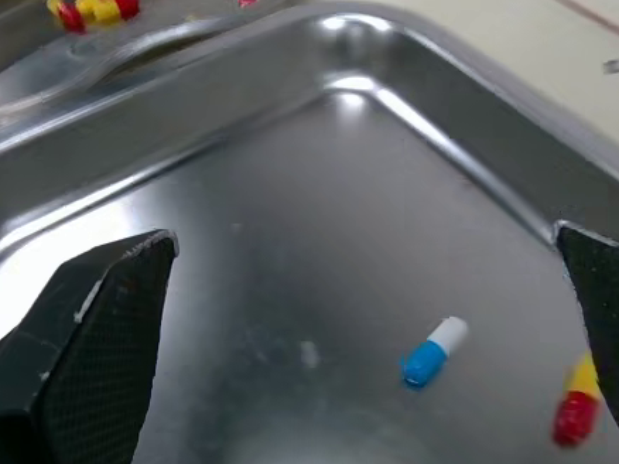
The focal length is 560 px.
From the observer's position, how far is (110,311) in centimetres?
7.2

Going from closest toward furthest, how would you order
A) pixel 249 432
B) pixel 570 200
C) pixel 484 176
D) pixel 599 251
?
1. pixel 599 251
2. pixel 249 432
3. pixel 570 200
4. pixel 484 176

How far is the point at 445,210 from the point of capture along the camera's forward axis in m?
0.186

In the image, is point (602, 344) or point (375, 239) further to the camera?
point (375, 239)

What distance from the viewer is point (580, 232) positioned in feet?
0.304

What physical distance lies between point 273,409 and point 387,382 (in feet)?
0.103

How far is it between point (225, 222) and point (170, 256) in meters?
0.088

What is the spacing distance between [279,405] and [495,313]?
0.067m

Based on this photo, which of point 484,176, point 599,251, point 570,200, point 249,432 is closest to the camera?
point 599,251

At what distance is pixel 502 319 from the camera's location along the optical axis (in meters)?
0.160

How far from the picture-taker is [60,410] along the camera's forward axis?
0.201 ft

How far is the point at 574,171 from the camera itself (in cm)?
16.7

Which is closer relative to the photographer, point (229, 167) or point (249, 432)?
point (249, 432)

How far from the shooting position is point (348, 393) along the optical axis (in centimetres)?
14.9

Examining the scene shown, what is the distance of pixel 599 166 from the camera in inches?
6.47

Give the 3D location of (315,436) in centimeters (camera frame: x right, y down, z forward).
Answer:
(0.2, 5.2, 14.3)

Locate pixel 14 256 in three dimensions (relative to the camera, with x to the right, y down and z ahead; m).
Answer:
(-0.098, 0.008, 0.183)

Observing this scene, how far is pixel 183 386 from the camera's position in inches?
5.98

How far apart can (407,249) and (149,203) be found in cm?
9.1

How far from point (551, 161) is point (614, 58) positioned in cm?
9.7

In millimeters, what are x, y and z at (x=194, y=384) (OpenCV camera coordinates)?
(-31, 41, 152)

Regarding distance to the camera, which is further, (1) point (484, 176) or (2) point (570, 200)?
(1) point (484, 176)

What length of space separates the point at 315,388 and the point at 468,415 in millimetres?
40
